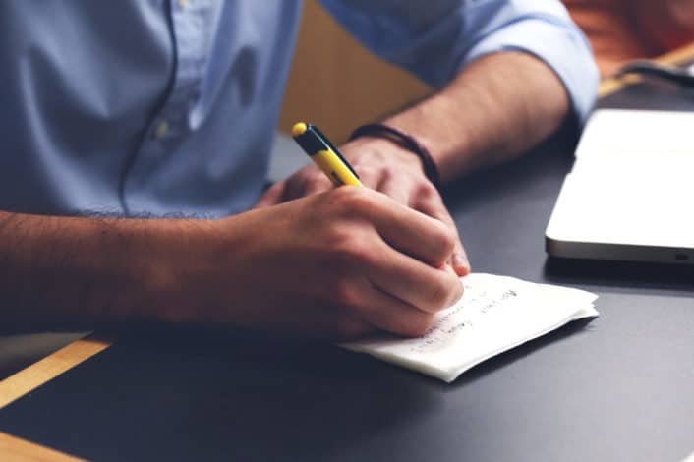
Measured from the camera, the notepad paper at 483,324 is 0.836 m away.
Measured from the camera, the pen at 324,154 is 0.861 m away.
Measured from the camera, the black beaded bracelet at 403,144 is 1.107 m away.
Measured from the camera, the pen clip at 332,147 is 0.867 m away.
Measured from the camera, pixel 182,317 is 0.853 m away.
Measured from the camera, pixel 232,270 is 0.838 m away.
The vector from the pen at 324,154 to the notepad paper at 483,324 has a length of 0.137 m.
